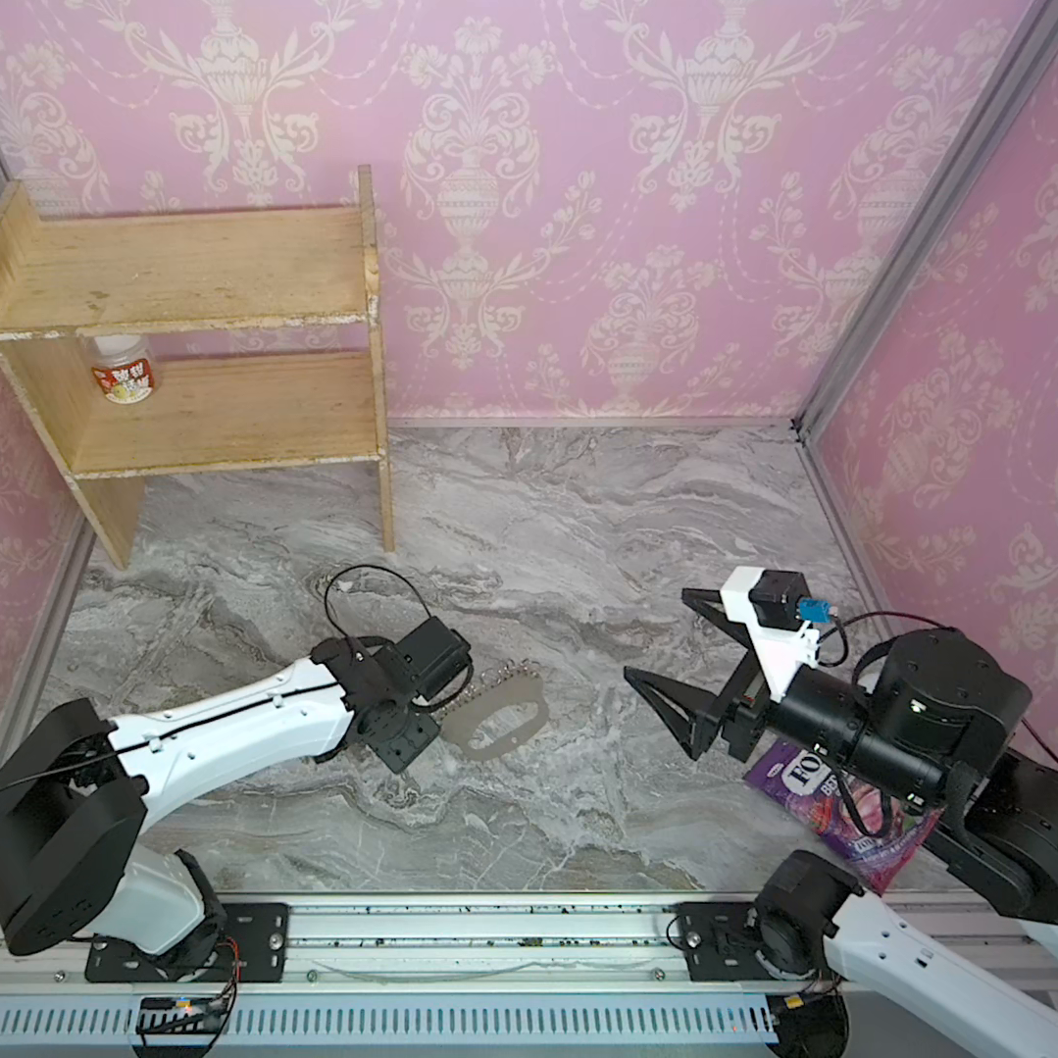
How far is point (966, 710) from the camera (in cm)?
41.3
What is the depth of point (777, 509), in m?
1.122
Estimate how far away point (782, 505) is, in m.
1.130
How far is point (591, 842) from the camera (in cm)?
81.0
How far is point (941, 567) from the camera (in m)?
0.963
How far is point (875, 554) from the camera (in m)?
1.098
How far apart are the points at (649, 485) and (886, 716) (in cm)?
72.0
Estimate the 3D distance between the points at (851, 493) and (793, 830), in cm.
58.1
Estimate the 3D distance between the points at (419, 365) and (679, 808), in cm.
73.5
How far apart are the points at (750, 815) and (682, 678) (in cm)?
17.2
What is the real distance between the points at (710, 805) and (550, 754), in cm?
18.7
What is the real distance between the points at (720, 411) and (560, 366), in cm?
30.9
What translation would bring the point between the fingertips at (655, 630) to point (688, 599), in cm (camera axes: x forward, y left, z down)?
1.9, -3.5, -2.3
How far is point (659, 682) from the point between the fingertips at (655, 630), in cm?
6.5
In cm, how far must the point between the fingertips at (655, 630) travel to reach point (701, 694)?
8.9
